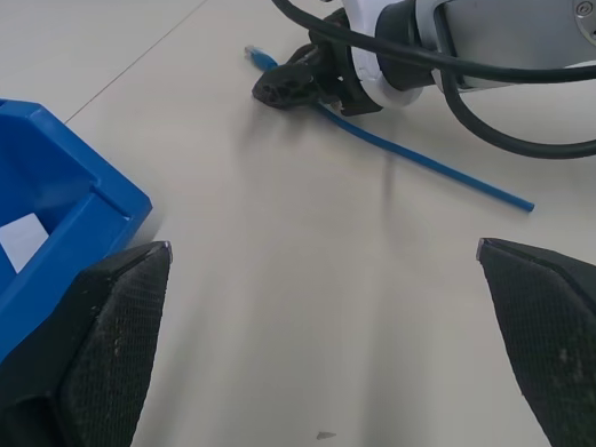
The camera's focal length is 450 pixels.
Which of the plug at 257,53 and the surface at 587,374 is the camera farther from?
The plug at 257,53
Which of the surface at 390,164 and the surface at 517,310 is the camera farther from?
The surface at 390,164
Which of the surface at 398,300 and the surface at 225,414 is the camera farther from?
The surface at 398,300
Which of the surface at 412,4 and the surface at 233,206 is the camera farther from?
The surface at 233,206
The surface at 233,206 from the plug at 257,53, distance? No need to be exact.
174 millimeters
